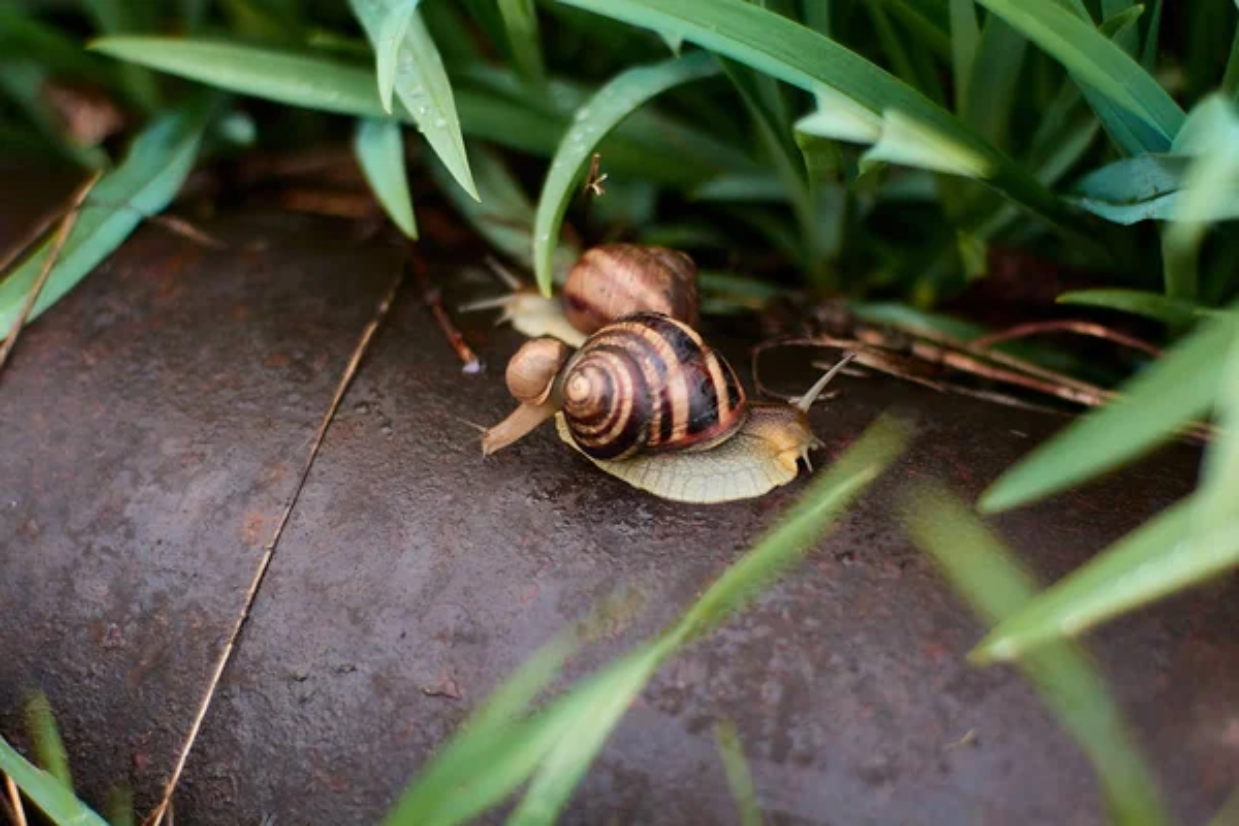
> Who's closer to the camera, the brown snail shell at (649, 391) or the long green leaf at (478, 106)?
the brown snail shell
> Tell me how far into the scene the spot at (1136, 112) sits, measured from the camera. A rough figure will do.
approx. 0.33m
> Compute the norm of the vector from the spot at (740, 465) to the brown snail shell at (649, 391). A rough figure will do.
approx. 0.02m
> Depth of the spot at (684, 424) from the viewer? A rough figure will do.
approx. 0.33m
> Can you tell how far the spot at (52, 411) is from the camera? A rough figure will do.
approx. 0.36m
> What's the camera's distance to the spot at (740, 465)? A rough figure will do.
approx. 0.34m
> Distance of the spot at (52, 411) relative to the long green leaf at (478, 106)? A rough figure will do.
approx. 0.11m
